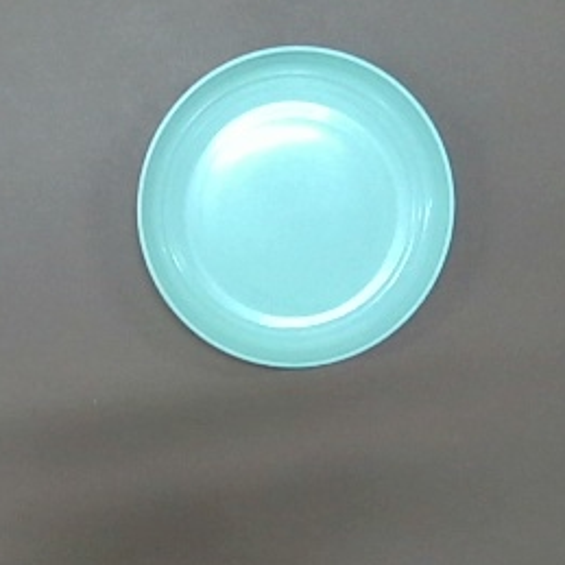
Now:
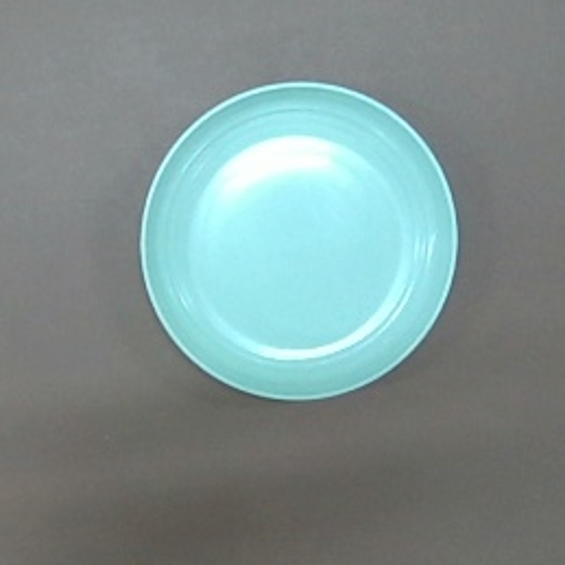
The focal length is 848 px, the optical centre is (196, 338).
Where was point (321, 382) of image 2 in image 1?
[314, 351]
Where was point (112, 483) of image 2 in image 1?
[99, 448]
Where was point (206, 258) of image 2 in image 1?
[202, 222]
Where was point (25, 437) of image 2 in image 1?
[11, 399]
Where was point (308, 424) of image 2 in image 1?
[299, 393]
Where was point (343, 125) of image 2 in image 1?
[344, 92]
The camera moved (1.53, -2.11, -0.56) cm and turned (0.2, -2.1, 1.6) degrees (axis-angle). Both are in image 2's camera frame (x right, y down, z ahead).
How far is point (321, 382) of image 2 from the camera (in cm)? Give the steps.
Match in image 1: (314, 351)
Lens distortion: small
With the camera's turn undone = (314, 351) rotated by (-0.2, 2.1, -1.6) degrees = (346, 350)
Shift in y = 350 - 382 = -32 px
Pixels from centre = 350 - 338 = 12 px
Depth = (focal length * move down - pixels from centre * move ahead) / shift = (848 * (-2.11) - 12 * (-0.56)) / (-32) = (-1789.28 - (-6.72)) / (-32) = -1782.56 / (-32) = 55.7 cm
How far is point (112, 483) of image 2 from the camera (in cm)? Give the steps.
Match in image 1: (99, 448)
Lens distortion: small
With the camera's turn undone = (99, 448) rotated by (-0.2, 2.1, -1.6) degrees = (133, 453)
Shift in y = 453 - 483 = -30 px
Pixels from centre = 453 - 338 = 115 px
Depth = (focal length * move down - pixels from centre * move ahead) / shift = (848 * (-2.11) - 115 * (-0.56)) / (-30) = (-1789.28 - (-64.4)) / (-30) = -1724.88 / (-30) = 57.5 cm
